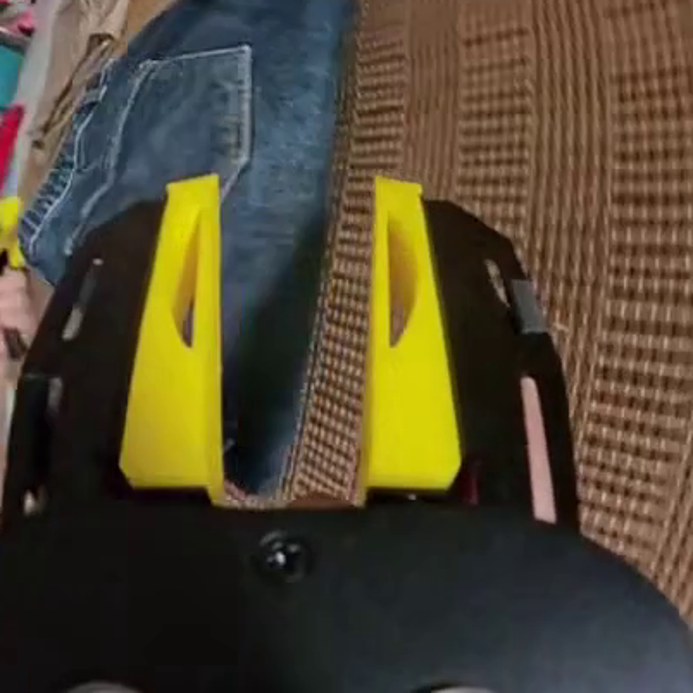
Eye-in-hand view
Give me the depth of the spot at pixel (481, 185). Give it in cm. 18.1
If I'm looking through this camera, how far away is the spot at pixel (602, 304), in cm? 15.3
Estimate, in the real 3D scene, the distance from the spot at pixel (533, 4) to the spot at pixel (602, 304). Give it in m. 0.120
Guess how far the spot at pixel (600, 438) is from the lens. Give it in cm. 15.5
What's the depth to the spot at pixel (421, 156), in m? 0.200
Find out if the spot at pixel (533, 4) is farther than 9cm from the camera Yes.
